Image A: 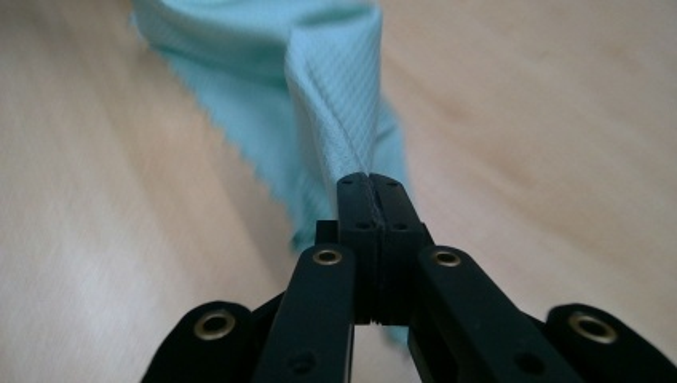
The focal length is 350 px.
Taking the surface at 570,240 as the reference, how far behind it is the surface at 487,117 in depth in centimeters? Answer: The distance from the camera to the surface at 487,117 exceeds that to the surface at 570,240 by 3.9cm.
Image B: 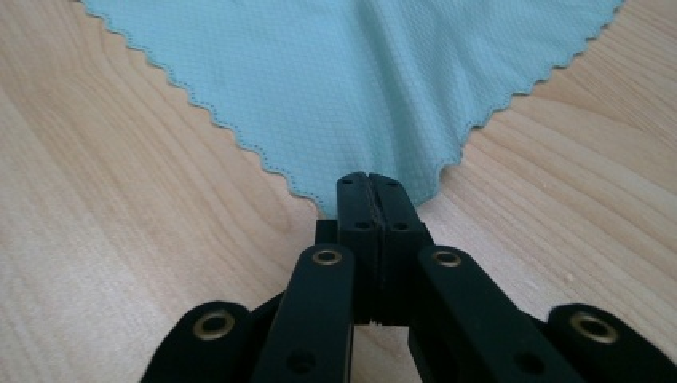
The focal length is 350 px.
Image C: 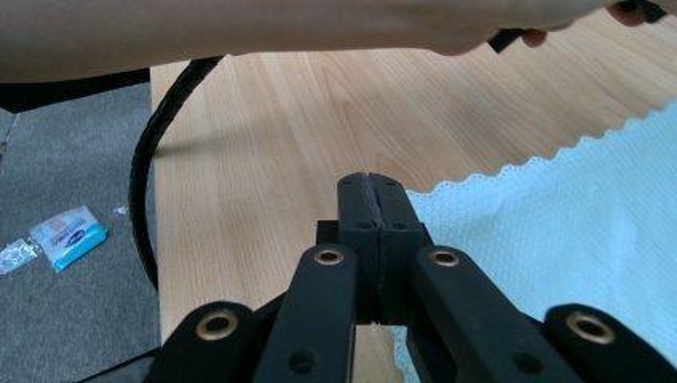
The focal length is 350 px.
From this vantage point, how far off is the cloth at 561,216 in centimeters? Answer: The camera is separated from the cloth at 561,216 by 19.3cm.
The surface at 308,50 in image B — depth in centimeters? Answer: The camera is separated from the surface at 308,50 in image B by 14.6cm.
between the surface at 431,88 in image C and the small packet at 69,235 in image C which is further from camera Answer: Depth comparison of the surface at 431,88 in image C and the small packet at 69,235 in image C: the farther is the small packet at 69,235 in image C.
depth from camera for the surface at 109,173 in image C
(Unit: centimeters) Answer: Along the camera's viewing axis, the surface at 109,173 in image C is 101.7cm out.
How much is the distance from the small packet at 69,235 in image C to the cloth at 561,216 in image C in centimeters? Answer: The vector from the small packet at 69,235 in image C to the cloth at 561,216 in image C has a length of 105.4cm.
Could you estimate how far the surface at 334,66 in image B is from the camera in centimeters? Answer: From the lens, the surface at 334,66 in image B is about 14.3cm away.
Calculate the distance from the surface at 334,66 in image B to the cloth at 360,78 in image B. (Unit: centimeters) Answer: Straight-line distance, the surface at 334,66 in image B to the cloth at 360,78 in image B: 1.2cm.
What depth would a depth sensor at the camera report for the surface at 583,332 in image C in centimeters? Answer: The surface at 583,332 in image C has a depth from the camera of 5.5cm.
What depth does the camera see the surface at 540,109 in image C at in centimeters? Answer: The surface at 540,109 in image C is at a depth of 25.5cm.
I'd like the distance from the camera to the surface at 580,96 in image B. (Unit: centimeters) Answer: The camera sees the surface at 580,96 in image B at a depth of 14.6cm.
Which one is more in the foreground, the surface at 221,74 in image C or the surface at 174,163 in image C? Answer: The surface at 221,74 in image C and the surface at 174,163 in image C differ in depth, and the closer of them is the surface at 174,163 in image C.
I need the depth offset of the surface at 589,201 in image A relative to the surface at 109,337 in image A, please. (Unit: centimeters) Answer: From the camera, the surface at 589,201 in image A is more distant than the surface at 109,337 in image A by 6.7cm.
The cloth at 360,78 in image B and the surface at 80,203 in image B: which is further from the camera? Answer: As for the cloth at 360,78 in image B and the surface at 80,203 in image B, the farther away is the cloth at 360,78 in image B.
